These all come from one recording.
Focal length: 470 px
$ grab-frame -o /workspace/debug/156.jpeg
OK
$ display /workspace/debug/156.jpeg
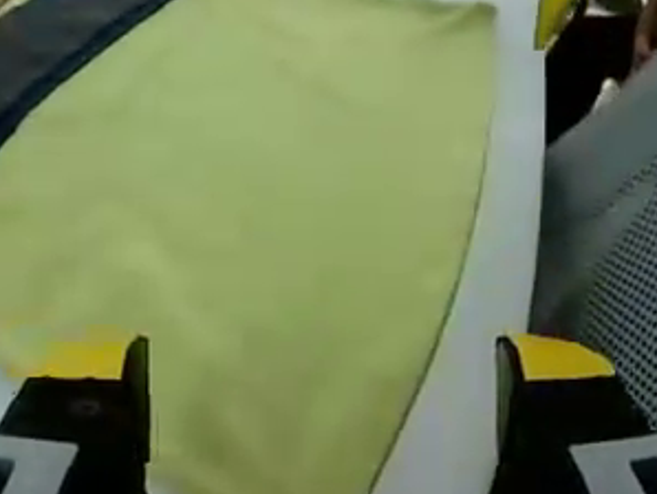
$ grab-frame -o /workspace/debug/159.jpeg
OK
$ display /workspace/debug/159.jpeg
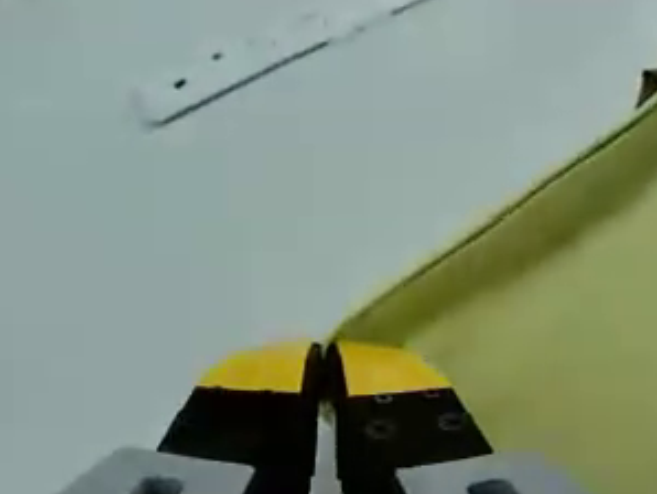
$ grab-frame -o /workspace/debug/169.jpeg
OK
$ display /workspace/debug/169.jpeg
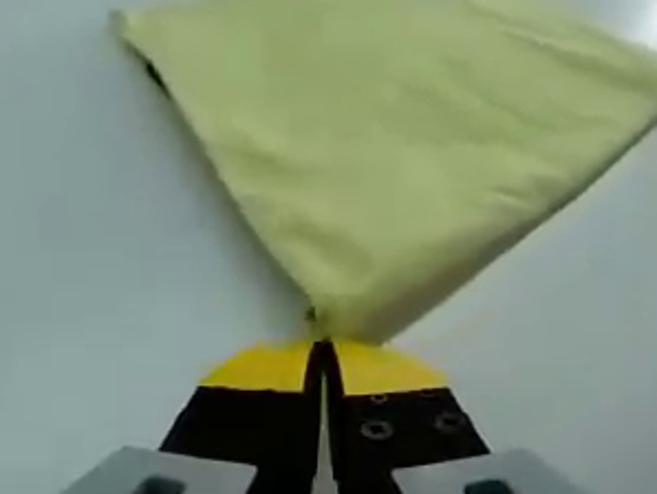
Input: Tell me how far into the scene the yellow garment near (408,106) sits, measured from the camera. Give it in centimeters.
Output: About 21.4 cm.
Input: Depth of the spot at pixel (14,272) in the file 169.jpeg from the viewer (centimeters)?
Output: About 13.4 cm.
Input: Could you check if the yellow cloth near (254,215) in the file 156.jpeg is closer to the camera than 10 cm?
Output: No.
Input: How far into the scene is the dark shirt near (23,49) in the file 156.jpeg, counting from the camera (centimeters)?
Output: About 24.2 cm.
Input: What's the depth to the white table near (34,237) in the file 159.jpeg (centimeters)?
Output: About 22.6 cm.
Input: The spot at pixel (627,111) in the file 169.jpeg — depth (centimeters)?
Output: About 25.4 cm.
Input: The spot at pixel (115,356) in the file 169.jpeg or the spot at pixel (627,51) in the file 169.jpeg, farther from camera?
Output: The spot at pixel (627,51) in the file 169.jpeg.
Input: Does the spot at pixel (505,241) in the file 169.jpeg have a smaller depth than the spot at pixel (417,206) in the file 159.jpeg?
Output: Yes.
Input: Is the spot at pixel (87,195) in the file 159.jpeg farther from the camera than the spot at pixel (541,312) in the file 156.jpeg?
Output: Yes.
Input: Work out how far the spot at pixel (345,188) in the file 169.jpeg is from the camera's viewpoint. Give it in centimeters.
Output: About 17.6 cm.
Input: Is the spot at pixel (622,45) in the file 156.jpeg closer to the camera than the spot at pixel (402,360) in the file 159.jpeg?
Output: No.
